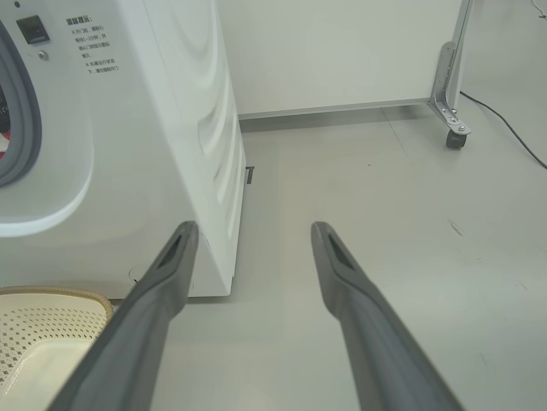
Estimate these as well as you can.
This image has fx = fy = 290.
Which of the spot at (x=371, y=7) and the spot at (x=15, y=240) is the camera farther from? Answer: the spot at (x=371, y=7)
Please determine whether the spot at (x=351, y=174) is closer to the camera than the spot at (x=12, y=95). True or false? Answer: false
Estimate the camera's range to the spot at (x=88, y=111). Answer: 26.3 centimeters
